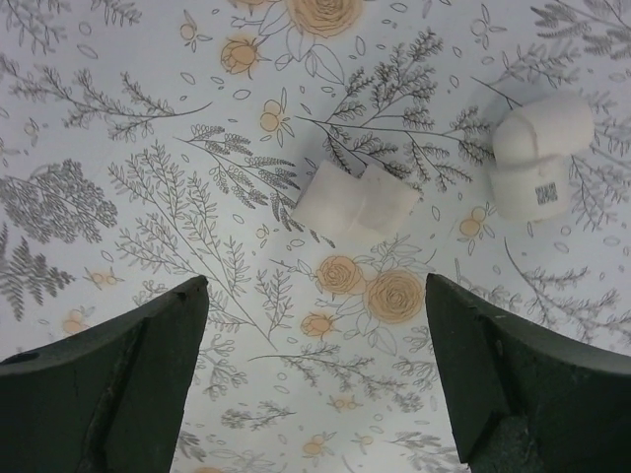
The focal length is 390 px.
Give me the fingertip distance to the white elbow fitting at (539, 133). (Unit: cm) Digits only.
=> 14.0
